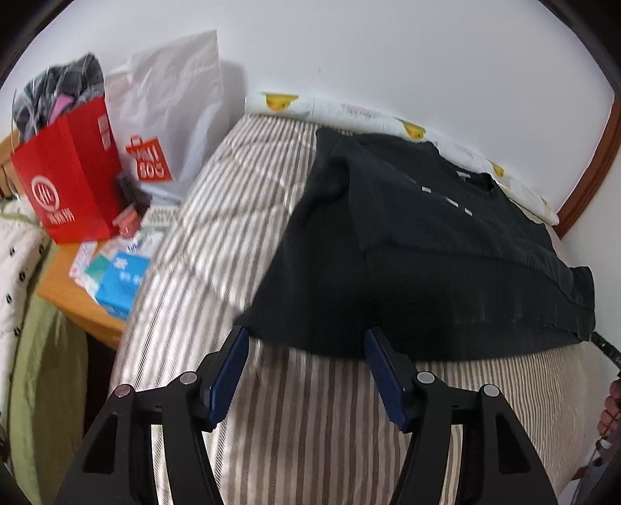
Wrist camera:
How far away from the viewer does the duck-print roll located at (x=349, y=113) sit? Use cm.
34.0 centimetres.
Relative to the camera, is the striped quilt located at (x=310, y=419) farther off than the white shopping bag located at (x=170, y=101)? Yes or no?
No.
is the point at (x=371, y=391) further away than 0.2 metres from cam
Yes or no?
No.
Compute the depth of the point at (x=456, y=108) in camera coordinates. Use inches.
Maybe 13.0 inches.
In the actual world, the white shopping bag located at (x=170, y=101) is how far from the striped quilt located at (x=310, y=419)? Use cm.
Approximately 42.6 centimetres.
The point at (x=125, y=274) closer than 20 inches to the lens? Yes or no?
Yes.
